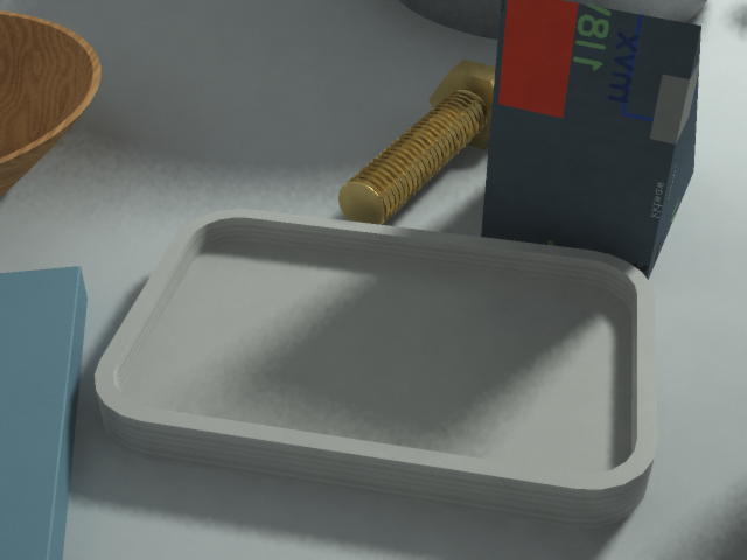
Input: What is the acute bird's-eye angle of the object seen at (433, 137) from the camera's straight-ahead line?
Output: Roughly 31 degrees.
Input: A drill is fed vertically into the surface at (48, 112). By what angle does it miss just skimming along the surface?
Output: Roughly 45 degrees.
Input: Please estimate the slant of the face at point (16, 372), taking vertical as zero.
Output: Roughly 90 degrees.
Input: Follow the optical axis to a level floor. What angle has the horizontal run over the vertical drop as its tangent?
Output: Roughly 52 degrees.
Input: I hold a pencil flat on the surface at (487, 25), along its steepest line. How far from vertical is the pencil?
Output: Roughly 26 degrees.
